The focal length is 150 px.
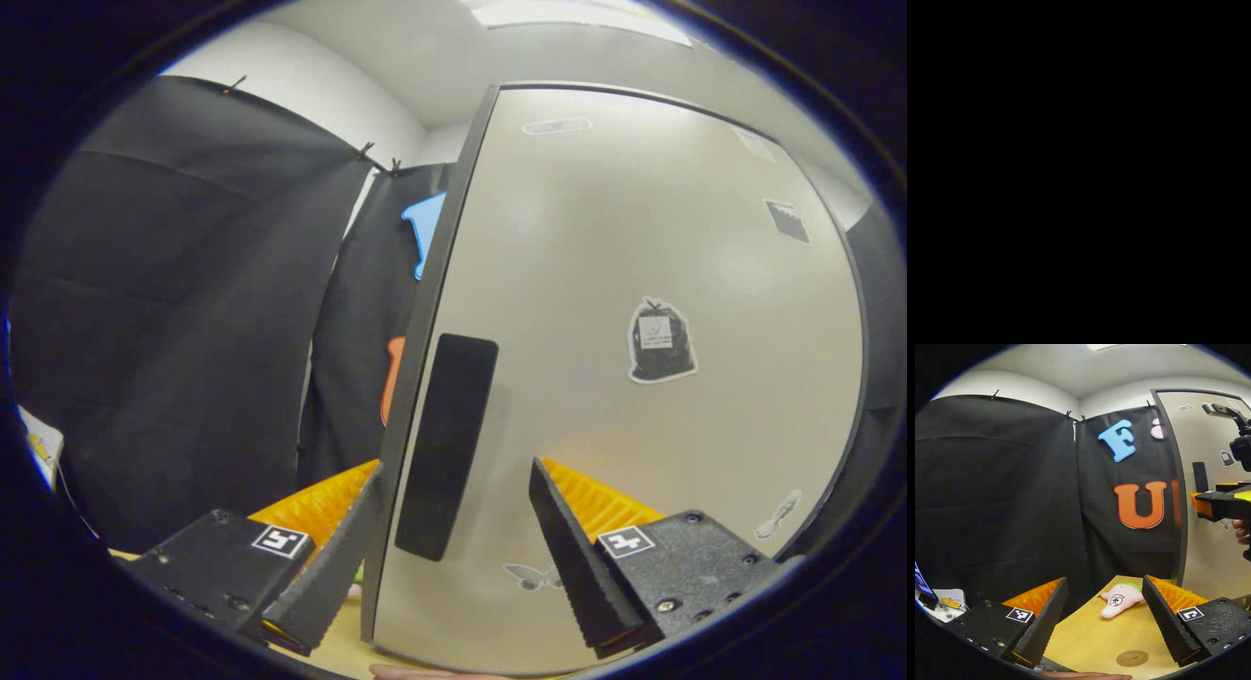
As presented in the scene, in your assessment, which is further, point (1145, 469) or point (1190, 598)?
point (1145, 469)

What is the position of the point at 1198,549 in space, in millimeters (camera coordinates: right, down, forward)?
(273, 104, 270)

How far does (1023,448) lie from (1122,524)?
0.778 metres

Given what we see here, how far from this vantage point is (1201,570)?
0.868ft

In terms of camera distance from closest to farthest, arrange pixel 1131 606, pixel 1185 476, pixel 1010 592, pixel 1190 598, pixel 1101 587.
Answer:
pixel 1190 598 → pixel 1185 476 → pixel 1131 606 → pixel 1010 592 → pixel 1101 587

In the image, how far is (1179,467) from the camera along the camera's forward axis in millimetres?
286

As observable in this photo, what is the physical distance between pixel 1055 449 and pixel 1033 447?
14.9cm

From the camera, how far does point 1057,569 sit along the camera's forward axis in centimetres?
85.5

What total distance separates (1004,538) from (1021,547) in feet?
0.380

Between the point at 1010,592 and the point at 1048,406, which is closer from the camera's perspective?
the point at 1010,592

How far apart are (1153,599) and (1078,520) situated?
0.870 meters

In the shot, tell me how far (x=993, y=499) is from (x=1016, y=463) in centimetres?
25.4

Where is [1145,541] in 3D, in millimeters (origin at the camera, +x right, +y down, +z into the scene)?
(345, 191, 770)

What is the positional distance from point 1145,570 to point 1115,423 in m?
1.137

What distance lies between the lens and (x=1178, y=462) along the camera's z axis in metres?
0.286

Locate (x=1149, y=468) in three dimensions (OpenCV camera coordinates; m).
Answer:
(0.378, -0.291, 0.766)

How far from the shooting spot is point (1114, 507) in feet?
2.874

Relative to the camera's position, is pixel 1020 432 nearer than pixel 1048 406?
Yes

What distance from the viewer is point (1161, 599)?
83 millimetres

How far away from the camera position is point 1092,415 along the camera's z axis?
1.000 metres

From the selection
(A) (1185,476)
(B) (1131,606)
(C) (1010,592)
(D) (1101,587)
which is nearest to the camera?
(A) (1185,476)

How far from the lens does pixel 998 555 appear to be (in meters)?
0.677

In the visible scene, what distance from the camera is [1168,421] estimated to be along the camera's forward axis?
0.284 meters
